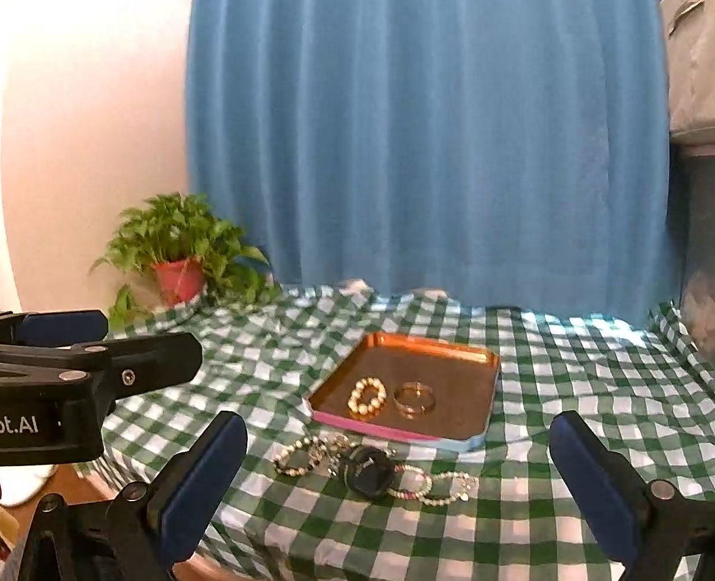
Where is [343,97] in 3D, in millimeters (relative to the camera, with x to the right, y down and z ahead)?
(-45, -469, 785)

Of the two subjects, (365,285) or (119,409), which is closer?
(119,409)

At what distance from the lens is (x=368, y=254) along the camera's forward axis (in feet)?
2.90

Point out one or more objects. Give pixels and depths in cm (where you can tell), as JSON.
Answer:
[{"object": "black band", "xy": [367, 473]}, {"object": "cream bead bracelet", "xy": [367, 396]}, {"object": "copper tray", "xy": [458, 373], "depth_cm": 56.6}, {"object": "potted plant", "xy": [181, 262], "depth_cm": 78.9}, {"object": "gold bangle", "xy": [415, 399]}]

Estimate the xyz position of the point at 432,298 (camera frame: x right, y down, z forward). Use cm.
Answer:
(18.1, 1.9, 85.7)

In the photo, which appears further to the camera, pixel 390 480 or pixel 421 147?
pixel 421 147

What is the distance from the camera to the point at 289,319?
2.542ft

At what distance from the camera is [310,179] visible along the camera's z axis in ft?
2.71

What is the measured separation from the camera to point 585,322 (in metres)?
0.69

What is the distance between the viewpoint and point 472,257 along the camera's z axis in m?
0.73

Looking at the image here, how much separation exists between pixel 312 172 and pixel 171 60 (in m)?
0.63

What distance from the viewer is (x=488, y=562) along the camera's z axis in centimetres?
24.3

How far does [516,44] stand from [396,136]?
1.103 feet

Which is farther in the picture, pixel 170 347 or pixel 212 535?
pixel 212 535

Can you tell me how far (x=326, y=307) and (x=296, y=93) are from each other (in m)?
0.55

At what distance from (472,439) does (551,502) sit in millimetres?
125

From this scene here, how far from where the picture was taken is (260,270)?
951mm

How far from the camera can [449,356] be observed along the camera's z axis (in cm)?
61.9
